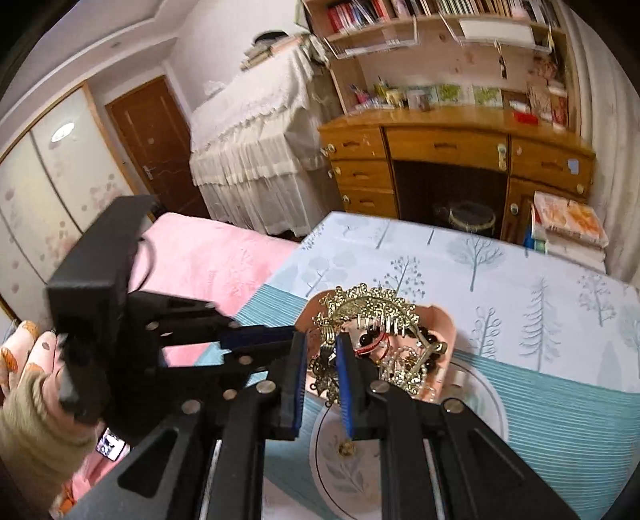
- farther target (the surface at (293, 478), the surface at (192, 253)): The surface at (192, 253)
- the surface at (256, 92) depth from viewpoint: 1.110m
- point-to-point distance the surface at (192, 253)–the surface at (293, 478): 0.928m
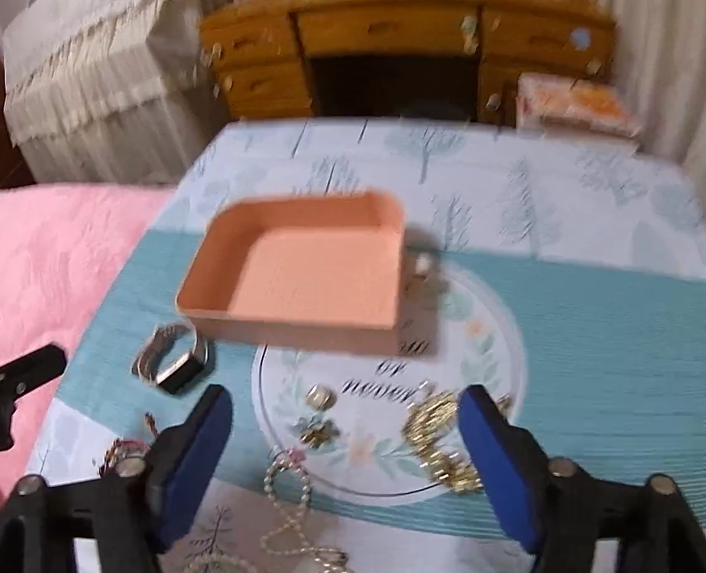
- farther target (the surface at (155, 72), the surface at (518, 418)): The surface at (155, 72)
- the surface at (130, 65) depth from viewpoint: 0.975m
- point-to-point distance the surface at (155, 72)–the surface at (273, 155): 0.929m
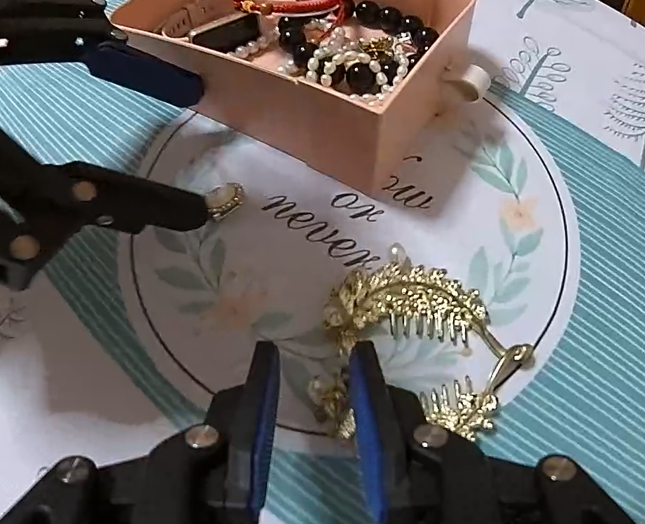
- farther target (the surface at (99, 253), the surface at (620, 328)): The surface at (99, 253)
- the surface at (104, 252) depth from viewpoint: 0.172m
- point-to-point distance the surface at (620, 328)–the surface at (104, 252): 0.224m
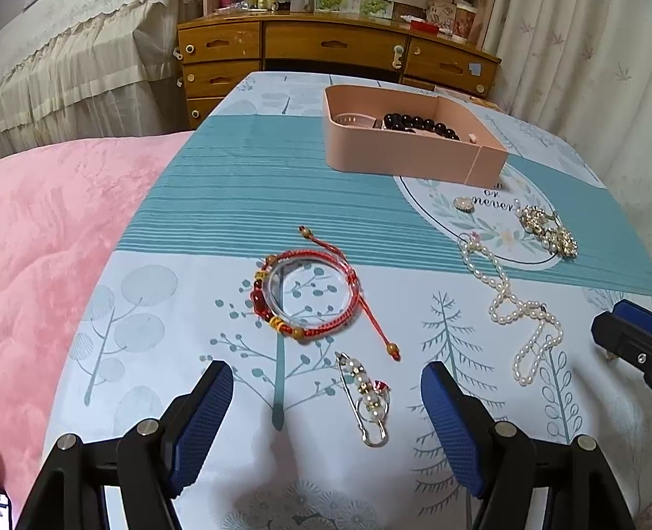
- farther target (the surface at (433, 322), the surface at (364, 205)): The surface at (364, 205)
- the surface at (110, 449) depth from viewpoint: 0.059m
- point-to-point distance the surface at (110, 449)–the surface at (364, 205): 0.230m
